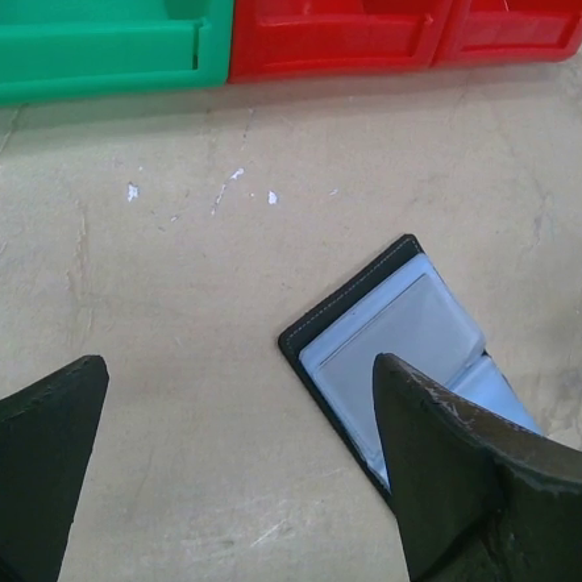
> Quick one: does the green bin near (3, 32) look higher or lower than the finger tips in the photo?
higher
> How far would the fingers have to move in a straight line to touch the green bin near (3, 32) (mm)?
147 mm
